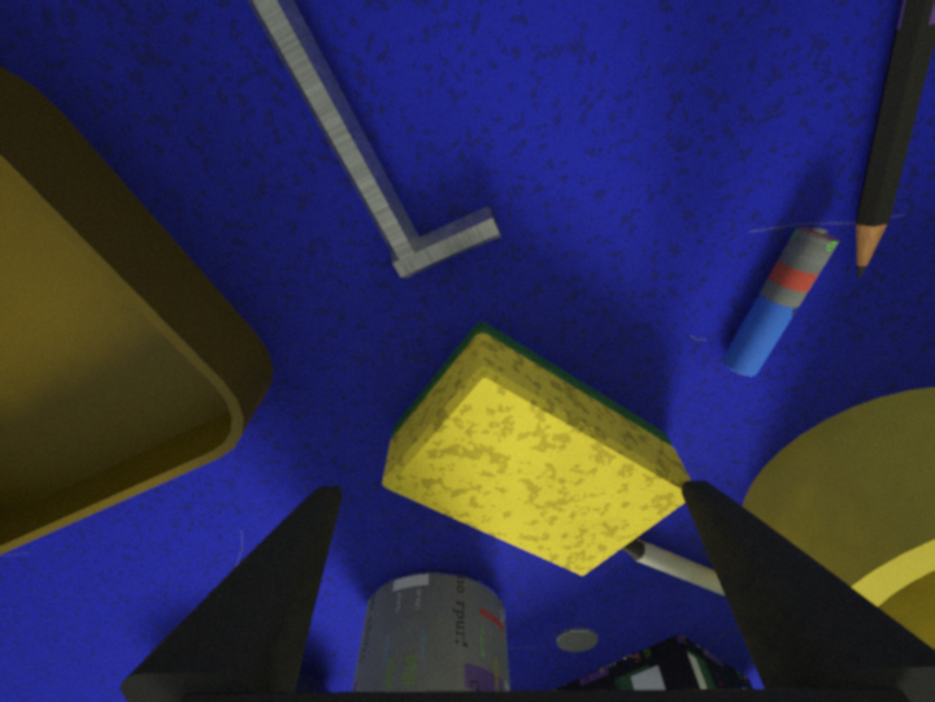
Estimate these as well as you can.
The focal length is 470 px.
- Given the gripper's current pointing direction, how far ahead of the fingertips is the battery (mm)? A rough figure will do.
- 17 mm
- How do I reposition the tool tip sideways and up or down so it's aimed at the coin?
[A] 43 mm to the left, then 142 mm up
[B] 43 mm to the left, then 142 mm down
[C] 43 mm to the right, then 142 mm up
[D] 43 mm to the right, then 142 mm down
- D
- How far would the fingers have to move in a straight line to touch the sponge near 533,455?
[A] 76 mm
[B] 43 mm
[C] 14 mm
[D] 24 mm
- C
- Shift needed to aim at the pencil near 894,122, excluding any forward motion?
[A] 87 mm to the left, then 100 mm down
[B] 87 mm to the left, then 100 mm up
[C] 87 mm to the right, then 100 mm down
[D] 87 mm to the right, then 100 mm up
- D
